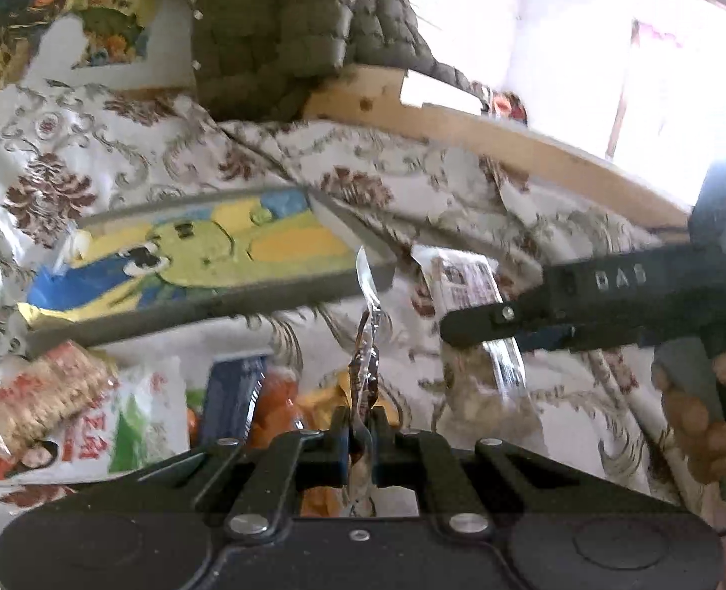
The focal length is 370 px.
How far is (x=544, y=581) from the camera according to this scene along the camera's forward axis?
0.126 ft

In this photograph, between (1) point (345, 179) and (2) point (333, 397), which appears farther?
(1) point (345, 179)

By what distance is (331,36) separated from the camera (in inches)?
24.01

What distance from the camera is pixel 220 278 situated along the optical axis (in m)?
0.353

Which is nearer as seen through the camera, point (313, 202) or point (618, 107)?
point (313, 202)

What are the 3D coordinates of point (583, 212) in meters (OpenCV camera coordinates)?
(0.255, -0.100, 0.374)

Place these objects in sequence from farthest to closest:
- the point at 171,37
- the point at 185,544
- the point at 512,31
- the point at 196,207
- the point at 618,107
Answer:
1. the point at 512,31
2. the point at 618,107
3. the point at 171,37
4. the point at 196,207
5. the point at 185,544

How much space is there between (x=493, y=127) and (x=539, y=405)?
430mm

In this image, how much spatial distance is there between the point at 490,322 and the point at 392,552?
4.94 inches

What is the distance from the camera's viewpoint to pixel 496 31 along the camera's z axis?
1.995 m

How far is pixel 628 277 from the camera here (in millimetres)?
108

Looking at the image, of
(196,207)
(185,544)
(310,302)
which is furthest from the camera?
(196,207)

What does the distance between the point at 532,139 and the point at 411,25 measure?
0.598m

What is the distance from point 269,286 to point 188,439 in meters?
0.144

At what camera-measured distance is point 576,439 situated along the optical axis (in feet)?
0.765

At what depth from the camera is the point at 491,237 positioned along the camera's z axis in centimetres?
40.6

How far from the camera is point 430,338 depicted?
33.2cm

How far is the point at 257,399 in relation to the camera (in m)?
0.217

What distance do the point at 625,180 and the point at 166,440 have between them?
58.4 centimetres

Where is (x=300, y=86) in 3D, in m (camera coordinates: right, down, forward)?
(-0.130, -0.444, 0.699)

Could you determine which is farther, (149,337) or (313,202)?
(313,202)

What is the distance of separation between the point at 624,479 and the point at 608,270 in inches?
7.72

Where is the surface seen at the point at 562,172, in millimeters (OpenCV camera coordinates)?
(286, -182, 465)
